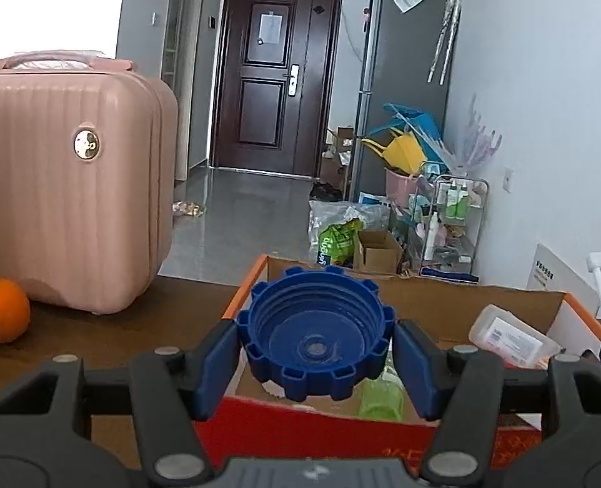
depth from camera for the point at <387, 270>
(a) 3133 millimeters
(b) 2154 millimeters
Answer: (b) 2154 millimeters
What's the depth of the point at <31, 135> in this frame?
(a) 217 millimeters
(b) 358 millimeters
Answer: (b) 358 millimeters
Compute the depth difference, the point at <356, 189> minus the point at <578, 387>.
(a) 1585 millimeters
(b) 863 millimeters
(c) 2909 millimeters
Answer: (c) 2909 millimeters
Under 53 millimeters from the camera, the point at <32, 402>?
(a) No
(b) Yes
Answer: (a) No
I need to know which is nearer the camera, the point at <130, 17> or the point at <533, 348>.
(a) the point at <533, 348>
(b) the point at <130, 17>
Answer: (a) the point at <533, 348>
